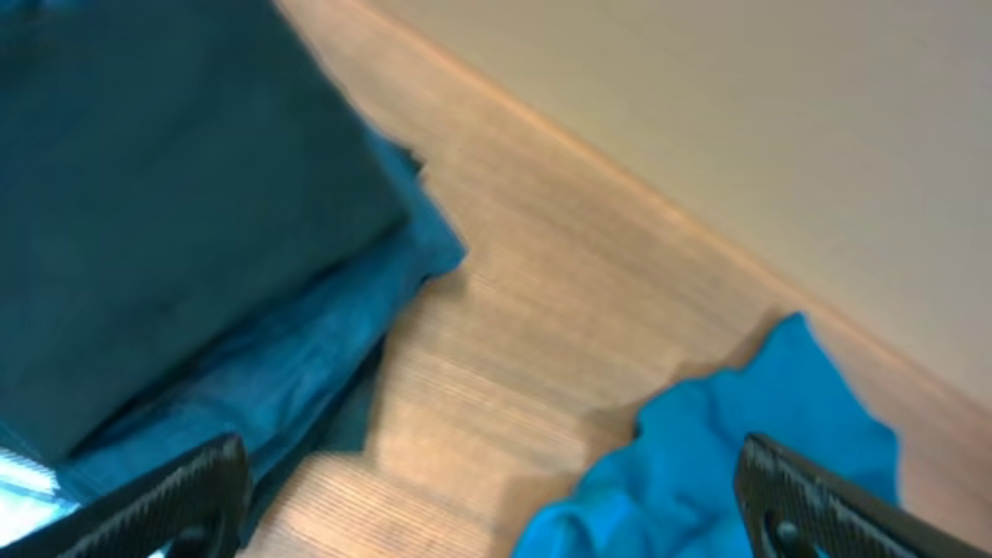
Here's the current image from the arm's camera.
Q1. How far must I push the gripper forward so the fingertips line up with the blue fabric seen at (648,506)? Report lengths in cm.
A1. It's 19.1 cm.

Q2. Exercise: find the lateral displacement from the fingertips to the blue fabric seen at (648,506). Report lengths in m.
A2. Maybe 0.114 m to the right.

